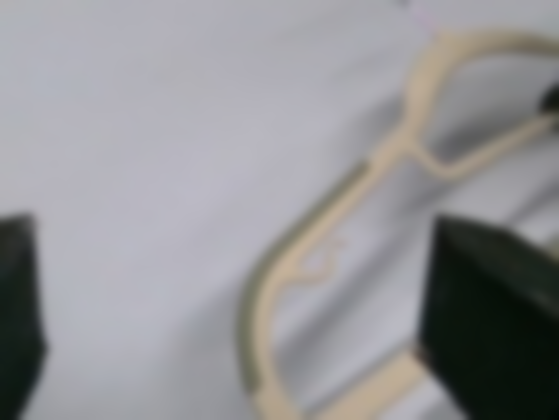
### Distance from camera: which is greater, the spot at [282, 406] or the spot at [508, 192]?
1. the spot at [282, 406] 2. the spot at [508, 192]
2

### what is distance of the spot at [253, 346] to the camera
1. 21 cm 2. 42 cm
1

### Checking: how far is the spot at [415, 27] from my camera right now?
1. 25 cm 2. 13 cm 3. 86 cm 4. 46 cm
4

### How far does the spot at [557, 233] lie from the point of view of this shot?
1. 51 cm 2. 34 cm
2

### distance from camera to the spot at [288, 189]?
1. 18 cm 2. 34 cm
2

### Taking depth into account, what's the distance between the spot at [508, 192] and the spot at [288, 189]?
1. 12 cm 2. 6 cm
1

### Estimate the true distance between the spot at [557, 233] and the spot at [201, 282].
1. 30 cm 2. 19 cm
2

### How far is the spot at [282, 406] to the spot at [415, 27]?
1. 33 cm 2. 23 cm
1

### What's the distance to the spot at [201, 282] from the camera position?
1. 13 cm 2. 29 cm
2

